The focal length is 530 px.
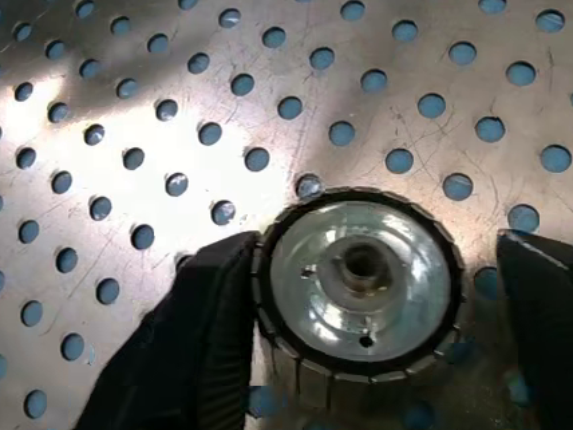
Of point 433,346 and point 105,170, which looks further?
point 105,170

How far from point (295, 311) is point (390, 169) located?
4.7 cm

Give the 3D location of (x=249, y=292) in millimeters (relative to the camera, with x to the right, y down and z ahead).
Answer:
(-7, 14, 99)

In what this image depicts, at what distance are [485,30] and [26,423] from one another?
0.474ft

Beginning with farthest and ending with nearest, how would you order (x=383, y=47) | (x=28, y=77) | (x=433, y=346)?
1. (x=28, y=77)
2. (x=383, y=47)
3. (x=433, y=346)

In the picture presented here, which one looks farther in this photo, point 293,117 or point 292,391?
point 293,117

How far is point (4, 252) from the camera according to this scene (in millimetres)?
141

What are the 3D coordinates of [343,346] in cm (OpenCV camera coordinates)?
(1.0, 2.3, 9.1)

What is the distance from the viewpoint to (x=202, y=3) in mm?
150

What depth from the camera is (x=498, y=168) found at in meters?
0.12

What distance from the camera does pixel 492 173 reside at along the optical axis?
11.7cm

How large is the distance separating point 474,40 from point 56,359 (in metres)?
0.13

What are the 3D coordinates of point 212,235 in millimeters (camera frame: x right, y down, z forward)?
(-18, 5, 130)

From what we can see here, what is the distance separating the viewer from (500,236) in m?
0.11

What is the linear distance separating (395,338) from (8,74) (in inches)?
5.49

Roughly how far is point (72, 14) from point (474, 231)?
13.4 centimetres

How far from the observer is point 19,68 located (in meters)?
0.16

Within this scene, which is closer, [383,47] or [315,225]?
[315,225]

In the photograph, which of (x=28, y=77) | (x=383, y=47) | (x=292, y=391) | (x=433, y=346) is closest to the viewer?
(x=433, y=346)

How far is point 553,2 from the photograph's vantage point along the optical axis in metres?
0.12

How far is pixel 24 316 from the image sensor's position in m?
0.14

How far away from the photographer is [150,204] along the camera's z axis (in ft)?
0.45

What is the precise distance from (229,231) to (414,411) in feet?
0.19
